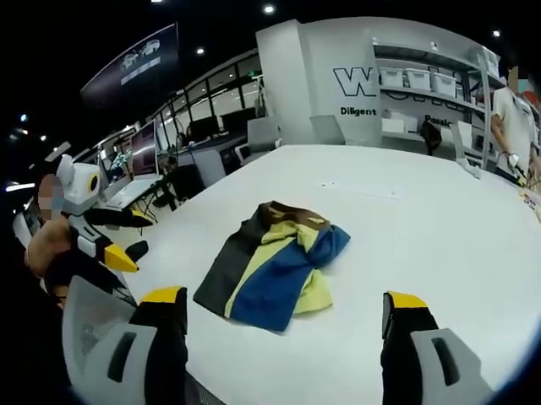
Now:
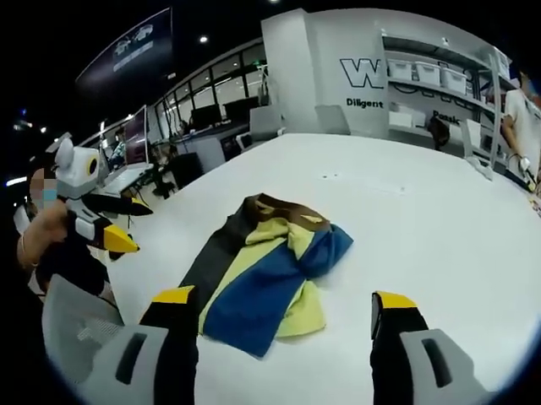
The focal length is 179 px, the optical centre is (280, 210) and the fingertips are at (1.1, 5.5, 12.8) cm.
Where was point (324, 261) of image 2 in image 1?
[327, 253]
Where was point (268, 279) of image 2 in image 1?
[283, 270]
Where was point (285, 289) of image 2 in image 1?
[297, 277]
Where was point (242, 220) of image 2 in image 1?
[257, 223]
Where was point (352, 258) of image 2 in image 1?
[351, 251]
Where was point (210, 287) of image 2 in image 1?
[233, 280]
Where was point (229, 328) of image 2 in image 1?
[253, 312]
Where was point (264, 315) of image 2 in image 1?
[281, 298]
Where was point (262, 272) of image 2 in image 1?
[278, 264]
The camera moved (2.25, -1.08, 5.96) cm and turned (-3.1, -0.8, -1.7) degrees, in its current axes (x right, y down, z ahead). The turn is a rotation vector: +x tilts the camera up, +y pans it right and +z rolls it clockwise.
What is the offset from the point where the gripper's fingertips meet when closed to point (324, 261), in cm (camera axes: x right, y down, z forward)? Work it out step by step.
Same point in image 1: (327, 253)
Lens distortion: small
With the camera's turn undone = (327, 253) rotated by (3.1, 0.8, 1.7) degrees = (328, 244)
Parallax in y = 244 - 261 = -17 px
Pixels from centre = 244 - 210 = 34 px
Depth = (focal length * move down - pixels from centre * move ahead) / parallax = (179 * (-1.08) - 34 * 5.96) / (-17) = (-193.32 - 202.64) / (-17) = -395.96 / (-17) = 23.3 cm
Right of the camera: about 6.1 cm
Down from the camera: about 7.0 cm
Offset = (right, down, depth) - fingertips = (6.1, 7.0, 23.3) - (1.1, 5.5, 12.8) = (5.0, 1.5, 10.5) cm
Would closing now pinch that exact spot? no
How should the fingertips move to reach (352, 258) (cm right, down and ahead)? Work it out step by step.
Same point in image 1: (351, 251)
Lens distortion: small
With the camera's turn undone = (351, 251) rotated by (3.1, 0.8, 1.7) degrees = (352, 243)
Parallax in y = 243 - 258 = -15 px
Pixels from centre = 243 - 210 = 33 px
Depth = (focal length * move down - pixels from centre * move ahead) / parallax = (179 * (-1.08) - 33 * 5.96) / (-15) = (-193.32 - 196.68) / (-15) = -390 / (-15) = 26.0 cm
Right of the camera: about 11.5 cm
Down from the camera: about 7.6 cm
Offset = (right, down, depth) - fingertips = (11.5, 7.6, 26.0) - (1.1, 5.5, 12.8) = (10.4, 2.1, 13.2) cm
Would closing now pinch that exact spot? no
